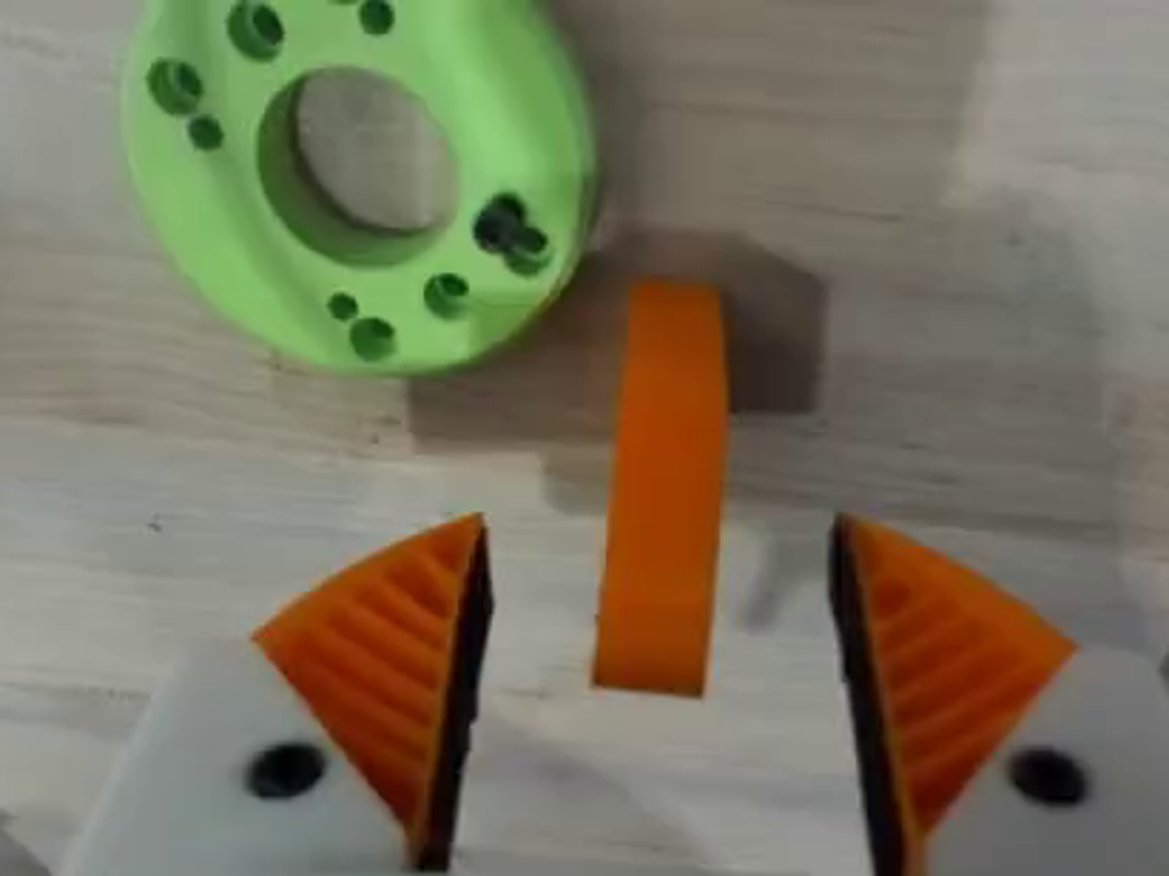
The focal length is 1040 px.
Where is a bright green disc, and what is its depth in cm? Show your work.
Position in the image: (365, 300)
Edge pixels: (137, 187), (593, 187)
Size in pixels = 593 − 137 = 456 px
Real size ≈ 8.7 cm
Depth = focal length × real size / size in pixels = 1040 × 8.7 / 456 = 19.8 cm
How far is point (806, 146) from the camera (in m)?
0.211
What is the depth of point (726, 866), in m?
0.340
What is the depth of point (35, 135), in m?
0.214
